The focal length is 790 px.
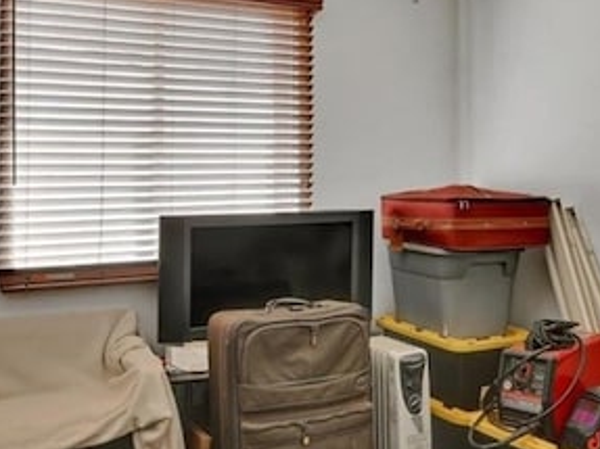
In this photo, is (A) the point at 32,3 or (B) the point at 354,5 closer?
(A) the point at 32,3

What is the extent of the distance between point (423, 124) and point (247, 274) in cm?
131

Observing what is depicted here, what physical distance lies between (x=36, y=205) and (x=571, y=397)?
6.93ft

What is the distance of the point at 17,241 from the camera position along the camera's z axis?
3.13 m

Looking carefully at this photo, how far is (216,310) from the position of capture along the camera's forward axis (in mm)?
3139

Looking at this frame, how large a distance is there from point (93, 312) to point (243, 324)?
2.62 ft

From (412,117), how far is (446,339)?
122 cm

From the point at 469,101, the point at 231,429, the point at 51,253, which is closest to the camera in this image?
the point at 231,429

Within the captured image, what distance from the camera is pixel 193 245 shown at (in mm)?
3087

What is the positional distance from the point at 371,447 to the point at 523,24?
2022 millimetres

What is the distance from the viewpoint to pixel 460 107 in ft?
13.1

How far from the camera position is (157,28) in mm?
3302

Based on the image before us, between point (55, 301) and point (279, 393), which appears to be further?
point (55, 301)

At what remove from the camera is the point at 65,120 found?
3.16 m

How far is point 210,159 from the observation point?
11.3 feet

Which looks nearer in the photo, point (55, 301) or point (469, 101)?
point (55, 301)

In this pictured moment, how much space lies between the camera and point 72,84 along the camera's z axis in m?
3.16

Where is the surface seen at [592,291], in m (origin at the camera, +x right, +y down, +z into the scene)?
(1.20, 0.27, 3.16)

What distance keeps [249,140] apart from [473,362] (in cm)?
135

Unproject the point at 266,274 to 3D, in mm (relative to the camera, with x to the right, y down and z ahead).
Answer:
(-130, 198, 3220)

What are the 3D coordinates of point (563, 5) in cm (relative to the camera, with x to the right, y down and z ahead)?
(116, -96, 331)

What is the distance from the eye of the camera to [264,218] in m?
3.19

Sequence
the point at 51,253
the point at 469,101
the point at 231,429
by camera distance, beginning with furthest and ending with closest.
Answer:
the point at 469,101
the point at 51,253
the point at 231,429
